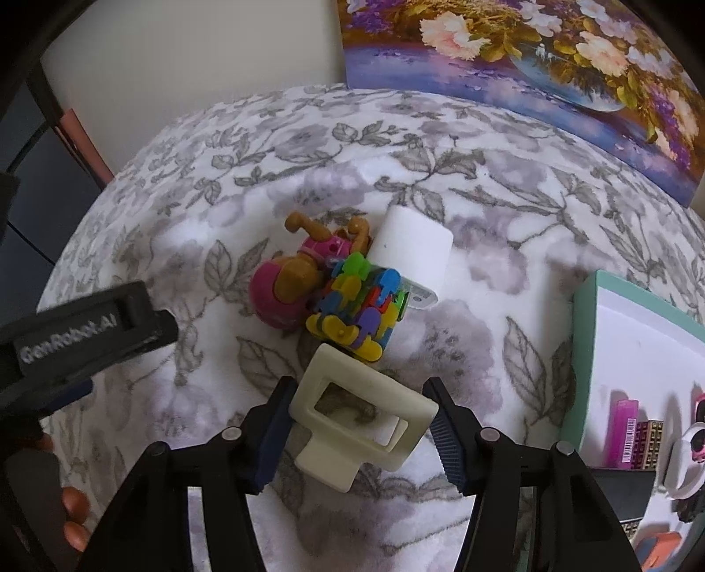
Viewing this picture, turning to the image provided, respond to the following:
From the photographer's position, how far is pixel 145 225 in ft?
0.754

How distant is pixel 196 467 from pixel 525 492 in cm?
14.7

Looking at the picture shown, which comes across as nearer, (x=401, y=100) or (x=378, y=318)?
(x=378, y=318)

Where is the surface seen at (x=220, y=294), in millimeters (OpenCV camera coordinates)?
(-94, -11, 170)

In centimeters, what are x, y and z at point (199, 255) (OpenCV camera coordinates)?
(-12.7, -4.4, 18.8)

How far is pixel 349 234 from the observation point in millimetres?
154

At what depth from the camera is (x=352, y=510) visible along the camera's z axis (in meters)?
0.107

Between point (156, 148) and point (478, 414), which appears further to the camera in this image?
point (156, 148)

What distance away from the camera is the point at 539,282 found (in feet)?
0.465

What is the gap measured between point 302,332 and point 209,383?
68 millimetres

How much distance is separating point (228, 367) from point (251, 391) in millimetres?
22

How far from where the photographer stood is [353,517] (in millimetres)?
105

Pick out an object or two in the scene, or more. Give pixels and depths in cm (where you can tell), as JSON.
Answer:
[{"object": "floral blanket", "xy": [176, 211], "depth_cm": 22.5}, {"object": "white cylinder", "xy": [412, 249], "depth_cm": 13.0}, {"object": "teal-rimmed white box", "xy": [617, 352]}, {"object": "flower painting", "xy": [529, 57]}]

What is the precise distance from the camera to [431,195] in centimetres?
18.0

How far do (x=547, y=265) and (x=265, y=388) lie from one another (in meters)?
0.189

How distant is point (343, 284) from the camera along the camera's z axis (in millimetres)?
119

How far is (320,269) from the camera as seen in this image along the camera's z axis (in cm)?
13.2

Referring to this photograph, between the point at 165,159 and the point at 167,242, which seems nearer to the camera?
the point at 167,242
